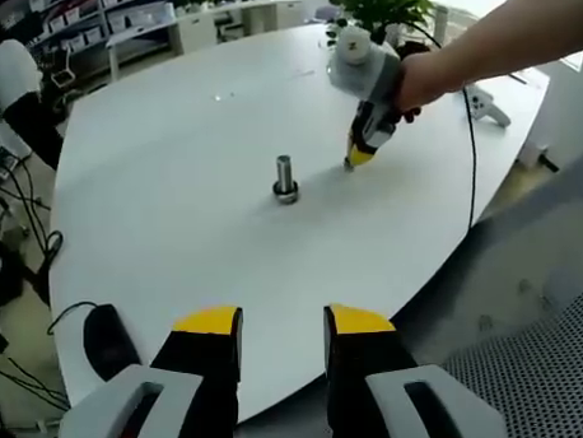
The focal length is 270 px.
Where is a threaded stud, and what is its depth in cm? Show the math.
Position in the image: (285, 178)
Edge pixels: (285, 155), (285, 203)
Size in the image = 203 − 155 = 48 px
Real size ≈ 6.6 cm
Depth = focal length × real size / size in the image = 270 × 6.6 / 48 = 37.1 cm
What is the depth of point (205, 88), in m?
0.701
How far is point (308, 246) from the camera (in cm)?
32.3
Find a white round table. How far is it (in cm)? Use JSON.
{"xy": [173, 197], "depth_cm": 39.9}
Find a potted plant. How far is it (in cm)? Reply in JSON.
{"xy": [383, 0], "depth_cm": 74.8}
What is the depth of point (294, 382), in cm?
21.0
